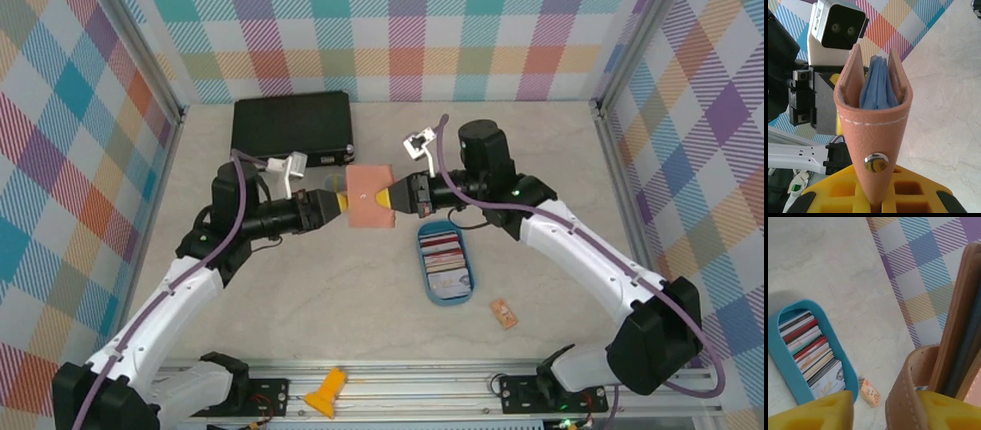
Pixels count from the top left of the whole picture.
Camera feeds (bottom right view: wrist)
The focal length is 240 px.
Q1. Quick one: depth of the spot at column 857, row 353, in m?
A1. 0.515 metres

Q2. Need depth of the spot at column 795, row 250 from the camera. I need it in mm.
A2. 450 millimetres

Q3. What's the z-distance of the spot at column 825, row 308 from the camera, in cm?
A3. 47.4 centimetres

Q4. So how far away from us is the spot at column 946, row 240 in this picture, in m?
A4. 0.729 metres

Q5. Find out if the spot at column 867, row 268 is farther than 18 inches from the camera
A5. yes

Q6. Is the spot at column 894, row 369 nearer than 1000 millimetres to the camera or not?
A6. yes

